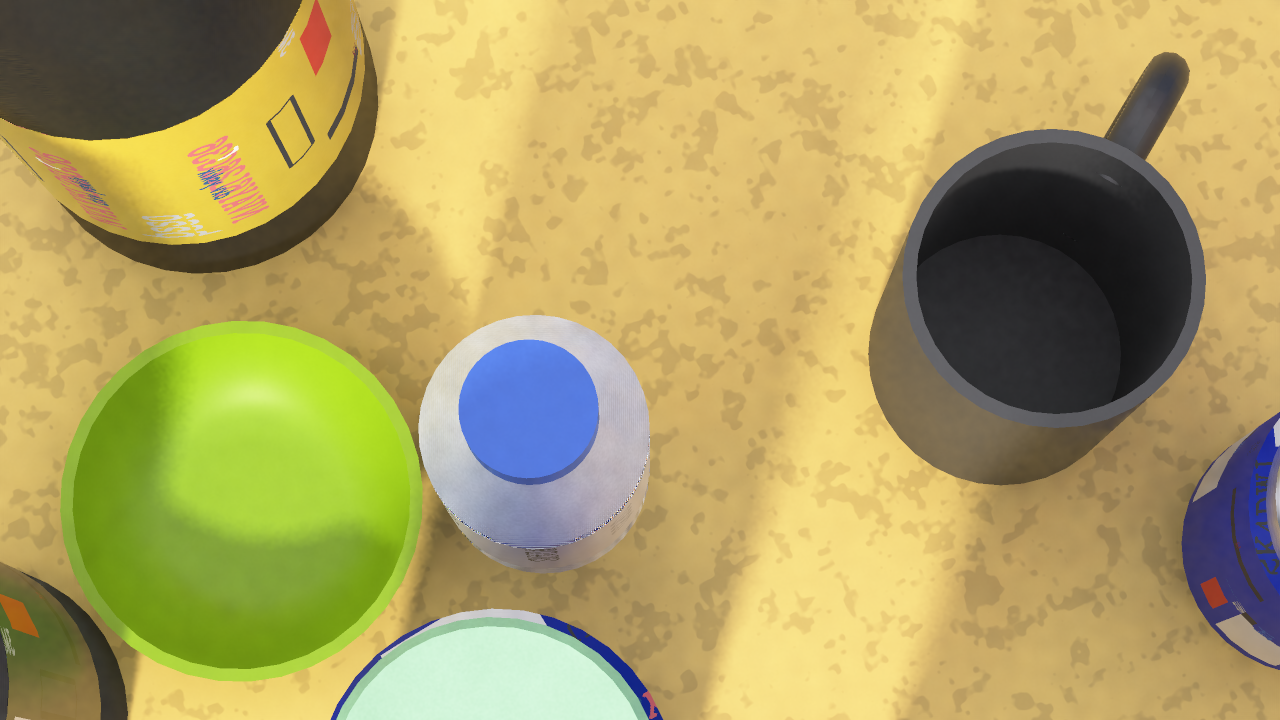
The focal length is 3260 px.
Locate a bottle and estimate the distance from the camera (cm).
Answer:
(537,442), 69.5 cm

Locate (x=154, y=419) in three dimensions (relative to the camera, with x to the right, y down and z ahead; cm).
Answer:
(-11.9, 1.5, 79.9)

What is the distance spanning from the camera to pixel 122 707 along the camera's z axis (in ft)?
2.595

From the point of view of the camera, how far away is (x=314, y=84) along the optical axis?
0.714 meters

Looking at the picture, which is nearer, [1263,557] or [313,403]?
[1263,557]

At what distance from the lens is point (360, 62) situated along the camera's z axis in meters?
0.770

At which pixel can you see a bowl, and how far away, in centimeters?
(241, 501), 80.2 centimeters

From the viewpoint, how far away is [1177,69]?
0.731 meters

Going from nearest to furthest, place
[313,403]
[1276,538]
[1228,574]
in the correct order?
[1276,538], [1228,574], [313,403]

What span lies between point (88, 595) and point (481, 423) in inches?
5.28

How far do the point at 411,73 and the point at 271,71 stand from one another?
151 mm

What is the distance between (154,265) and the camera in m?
0.812

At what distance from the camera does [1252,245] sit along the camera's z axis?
0.815 meters

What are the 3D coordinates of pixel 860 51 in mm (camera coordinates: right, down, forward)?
(56, -78, 823)

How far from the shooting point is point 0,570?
2.325 ft

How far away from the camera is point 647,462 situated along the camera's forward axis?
746 millimetres

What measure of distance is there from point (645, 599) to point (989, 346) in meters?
0.106

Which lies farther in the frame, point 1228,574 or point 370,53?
point 370,53

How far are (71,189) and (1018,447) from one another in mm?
220
